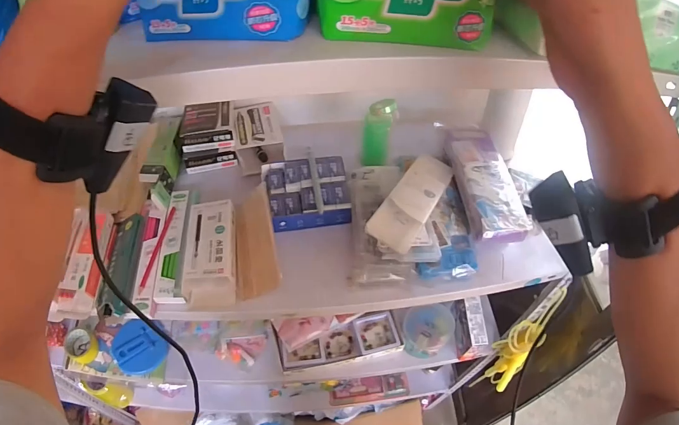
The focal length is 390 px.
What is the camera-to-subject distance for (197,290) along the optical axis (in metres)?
0.535

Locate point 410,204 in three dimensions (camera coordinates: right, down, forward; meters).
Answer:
(0.106, -0.011, 0.582)

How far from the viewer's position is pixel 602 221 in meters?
0.205

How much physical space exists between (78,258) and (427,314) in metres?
0.705

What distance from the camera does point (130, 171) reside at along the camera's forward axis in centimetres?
64.2

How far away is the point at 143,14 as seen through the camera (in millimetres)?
263

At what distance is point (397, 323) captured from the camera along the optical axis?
0.892 m

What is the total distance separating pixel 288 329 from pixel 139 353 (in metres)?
0.375

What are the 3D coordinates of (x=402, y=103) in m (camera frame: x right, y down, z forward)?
(0.140, -0.232, 0.821)

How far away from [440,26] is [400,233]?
324 millimetres

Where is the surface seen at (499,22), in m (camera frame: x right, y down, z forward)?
(0.148, -0.163, 0.299)

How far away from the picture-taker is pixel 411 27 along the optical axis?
10.15 inches

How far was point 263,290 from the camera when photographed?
54.2 cm

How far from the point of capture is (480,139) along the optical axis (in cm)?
68.7

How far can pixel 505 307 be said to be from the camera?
1.244 meters

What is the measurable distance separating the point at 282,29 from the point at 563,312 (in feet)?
2.710

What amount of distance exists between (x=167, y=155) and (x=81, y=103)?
53.6 cm

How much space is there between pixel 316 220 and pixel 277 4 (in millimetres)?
401
